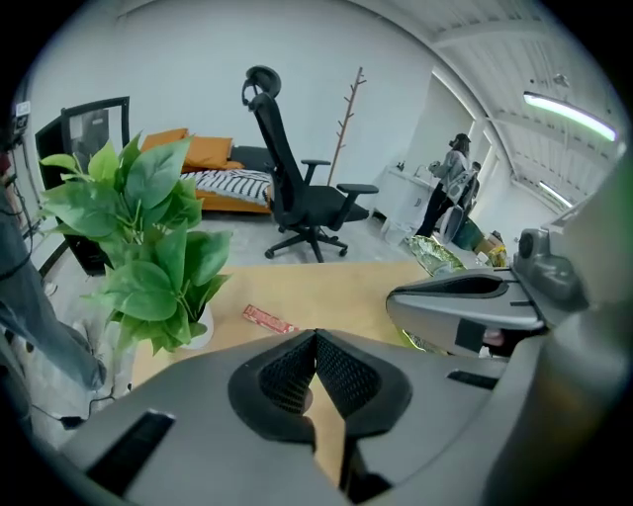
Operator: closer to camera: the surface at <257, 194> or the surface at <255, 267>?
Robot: surface at <255, 267>
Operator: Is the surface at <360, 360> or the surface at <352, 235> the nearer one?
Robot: surface at <360, 360>
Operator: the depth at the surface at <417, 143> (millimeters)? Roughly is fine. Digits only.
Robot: 1577
